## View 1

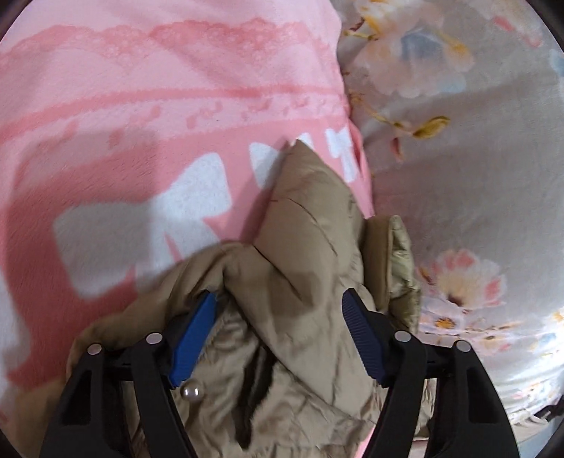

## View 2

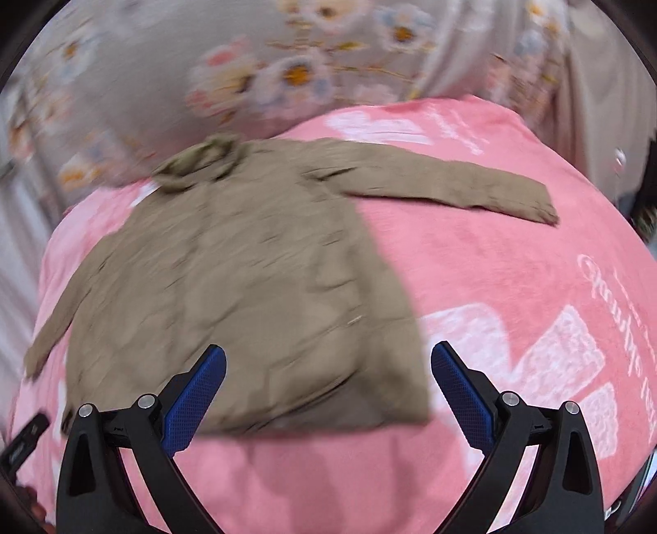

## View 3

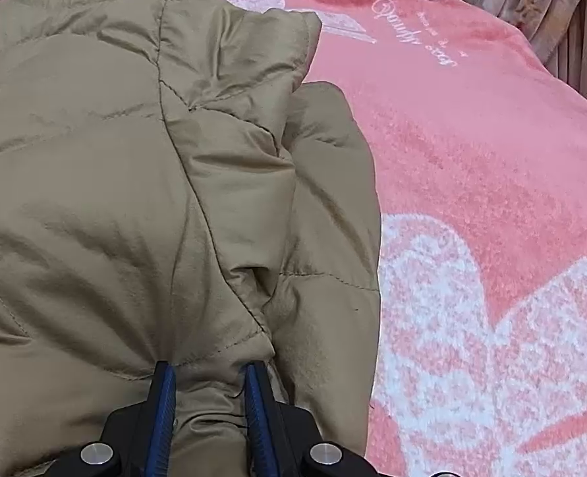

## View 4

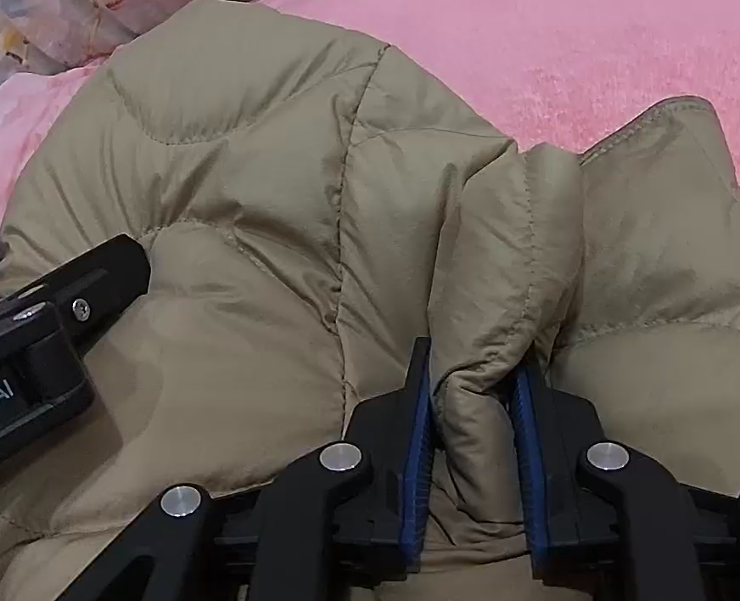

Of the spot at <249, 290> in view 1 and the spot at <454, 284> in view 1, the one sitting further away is the spot at <454, 284> in view 1.
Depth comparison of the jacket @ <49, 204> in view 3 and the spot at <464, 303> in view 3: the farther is the spot at <464, 303> in view 3.
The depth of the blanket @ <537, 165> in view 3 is 12.1 in.
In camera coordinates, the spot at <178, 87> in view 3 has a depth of 5.6 in.
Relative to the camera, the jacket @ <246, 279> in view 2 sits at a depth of 9.5 in.
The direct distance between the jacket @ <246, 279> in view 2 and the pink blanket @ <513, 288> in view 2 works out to 10.8 in.
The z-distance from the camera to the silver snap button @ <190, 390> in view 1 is 3.4 in.
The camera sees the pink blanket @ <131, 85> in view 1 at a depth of 3.7 in.
